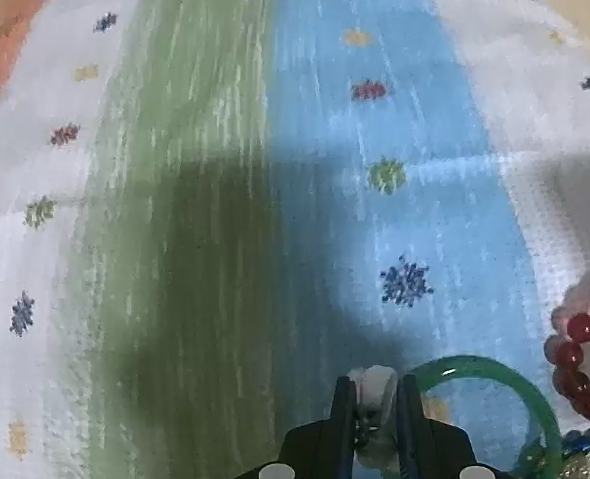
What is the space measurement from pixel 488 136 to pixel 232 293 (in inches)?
6.07

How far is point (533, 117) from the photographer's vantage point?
224mm

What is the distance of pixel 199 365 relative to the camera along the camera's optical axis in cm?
18.2

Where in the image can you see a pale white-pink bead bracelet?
[376,393]

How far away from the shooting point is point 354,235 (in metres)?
0.204

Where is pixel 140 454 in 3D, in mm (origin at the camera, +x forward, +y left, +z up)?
(163, 67, -86)

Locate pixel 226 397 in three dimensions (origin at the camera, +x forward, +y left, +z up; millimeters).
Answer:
(175, 30, -63)

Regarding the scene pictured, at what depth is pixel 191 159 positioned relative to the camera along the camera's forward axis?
0.234 meters

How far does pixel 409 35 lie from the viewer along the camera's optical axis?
0.874 ft

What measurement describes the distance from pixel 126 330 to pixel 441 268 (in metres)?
0.145

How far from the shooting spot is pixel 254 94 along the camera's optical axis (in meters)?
0.252

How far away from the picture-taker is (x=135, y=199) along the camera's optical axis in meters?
0.224

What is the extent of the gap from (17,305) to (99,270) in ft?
0.170

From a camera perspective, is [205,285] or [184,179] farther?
[184,179]

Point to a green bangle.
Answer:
(502,395)

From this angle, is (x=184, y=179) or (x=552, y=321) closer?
(x=552, y=321)

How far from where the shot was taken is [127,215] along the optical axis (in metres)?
0.220

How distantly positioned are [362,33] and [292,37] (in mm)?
46

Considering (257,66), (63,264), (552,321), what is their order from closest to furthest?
(552,321) → (63,264) → (257,66)
